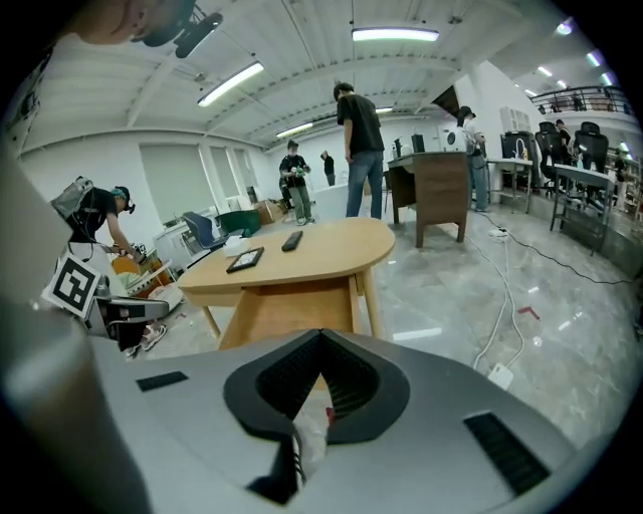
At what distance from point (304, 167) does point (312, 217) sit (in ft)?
3.316

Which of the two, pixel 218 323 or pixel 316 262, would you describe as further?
pixel 218 323

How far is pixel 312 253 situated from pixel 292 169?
246.7 centimetres

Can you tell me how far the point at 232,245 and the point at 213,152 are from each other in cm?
428.4

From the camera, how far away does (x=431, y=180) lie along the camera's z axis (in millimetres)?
881

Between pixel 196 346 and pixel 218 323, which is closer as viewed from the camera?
pixel 196 346

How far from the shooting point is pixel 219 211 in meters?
3.322

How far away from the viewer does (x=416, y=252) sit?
1104mm

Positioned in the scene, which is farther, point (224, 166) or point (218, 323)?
point (224, 166)

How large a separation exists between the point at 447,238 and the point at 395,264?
2.213ft

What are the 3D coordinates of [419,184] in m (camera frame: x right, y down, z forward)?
(0.728, -0.520, 0.919)

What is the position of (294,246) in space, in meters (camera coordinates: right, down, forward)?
(-0.085, -0.032, 0.519)

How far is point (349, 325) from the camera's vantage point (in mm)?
336

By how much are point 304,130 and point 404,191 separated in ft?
15.555

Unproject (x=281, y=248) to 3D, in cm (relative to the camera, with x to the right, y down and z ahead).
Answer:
(-13.1, -2.5, 52.1)

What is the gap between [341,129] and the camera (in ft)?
13.874

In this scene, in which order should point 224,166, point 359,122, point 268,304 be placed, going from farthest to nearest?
1. point 224,166
2. point 359,122
3. point 268,304

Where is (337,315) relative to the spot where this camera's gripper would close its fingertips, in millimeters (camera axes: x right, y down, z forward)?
(52, 100, 260)

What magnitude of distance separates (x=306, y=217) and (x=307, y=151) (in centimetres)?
361.9

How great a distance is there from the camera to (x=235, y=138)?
10.969 feet

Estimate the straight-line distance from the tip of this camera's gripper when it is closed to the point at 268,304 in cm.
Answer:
39.2

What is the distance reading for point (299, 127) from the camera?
3.836 metres

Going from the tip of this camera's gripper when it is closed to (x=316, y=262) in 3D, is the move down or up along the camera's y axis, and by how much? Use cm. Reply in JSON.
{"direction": "up", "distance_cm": 3.5}

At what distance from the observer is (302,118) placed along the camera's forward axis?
136.50 inches

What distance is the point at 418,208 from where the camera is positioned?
3.296 ft

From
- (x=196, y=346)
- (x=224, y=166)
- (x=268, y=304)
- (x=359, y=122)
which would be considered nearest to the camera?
(x=268, y=304)

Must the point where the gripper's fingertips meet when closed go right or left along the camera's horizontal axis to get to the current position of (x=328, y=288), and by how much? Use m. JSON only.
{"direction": "right", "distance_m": 0.033}
